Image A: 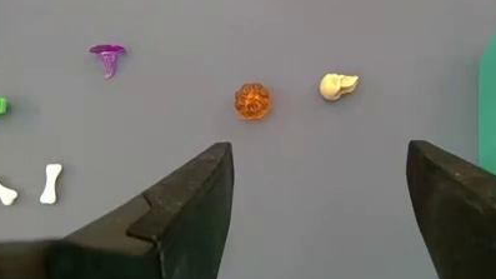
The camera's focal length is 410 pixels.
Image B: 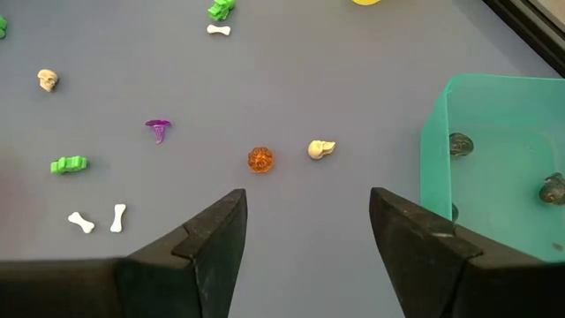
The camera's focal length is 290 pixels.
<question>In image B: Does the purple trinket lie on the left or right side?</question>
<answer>Left.</answer>
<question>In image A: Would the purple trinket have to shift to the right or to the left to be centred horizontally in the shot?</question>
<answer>Right.</answer>
